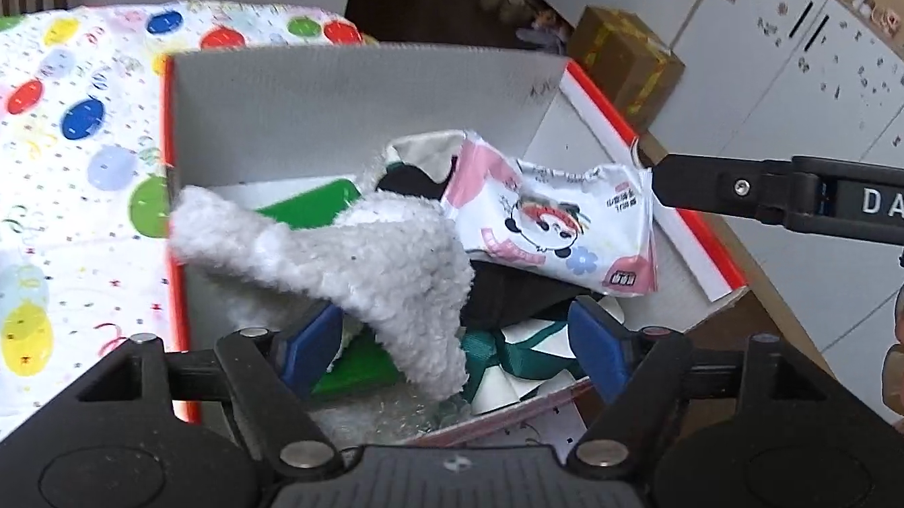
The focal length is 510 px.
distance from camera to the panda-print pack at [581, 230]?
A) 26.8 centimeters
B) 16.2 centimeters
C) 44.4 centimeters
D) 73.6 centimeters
A
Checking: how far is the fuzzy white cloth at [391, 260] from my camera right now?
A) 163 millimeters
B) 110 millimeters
A
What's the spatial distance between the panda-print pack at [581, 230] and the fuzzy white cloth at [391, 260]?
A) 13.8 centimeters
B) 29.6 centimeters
A
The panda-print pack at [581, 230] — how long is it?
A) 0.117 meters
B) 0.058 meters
A
